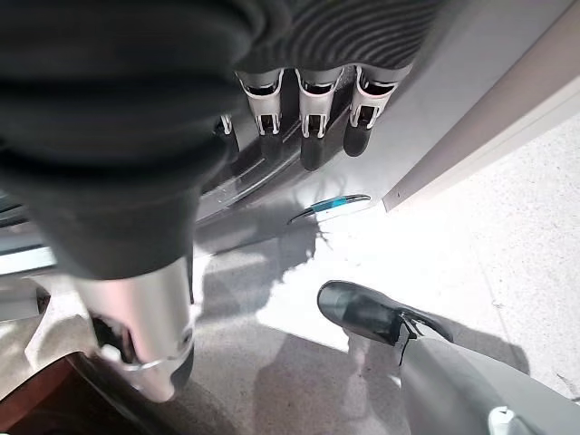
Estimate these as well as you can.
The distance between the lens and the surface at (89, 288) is 8.3 cm.
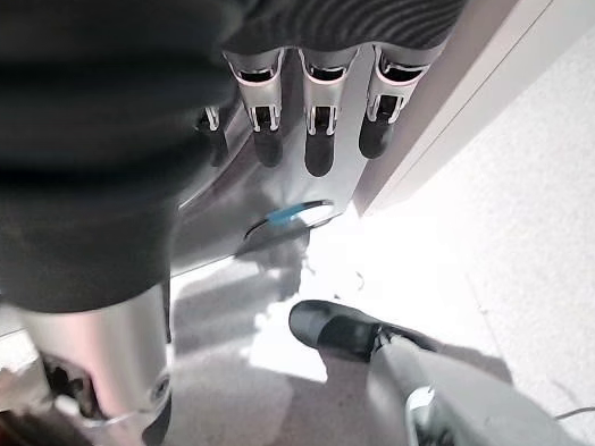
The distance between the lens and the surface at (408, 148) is 32.0 cm.
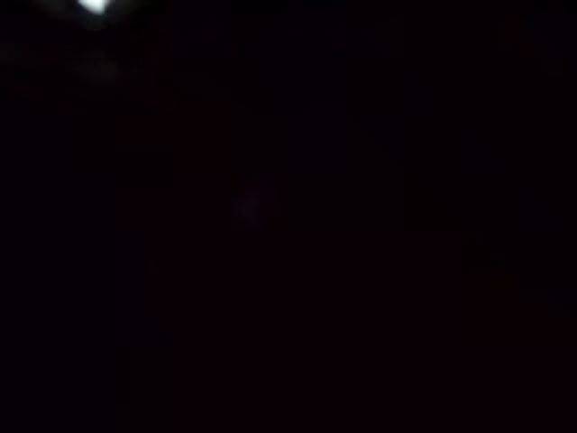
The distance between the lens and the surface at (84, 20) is 2.9 cm.
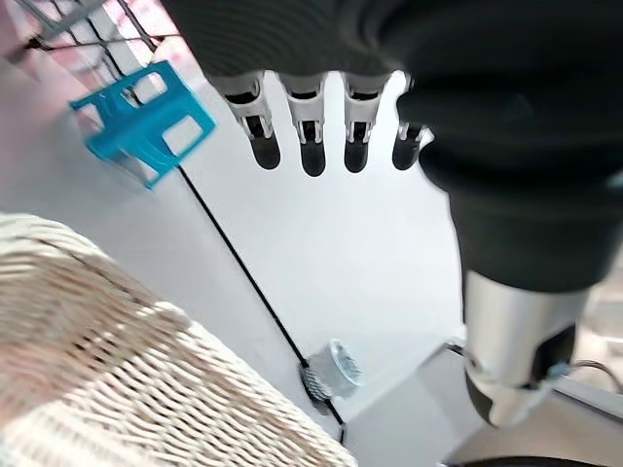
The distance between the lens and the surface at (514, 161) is 6.0 cm.
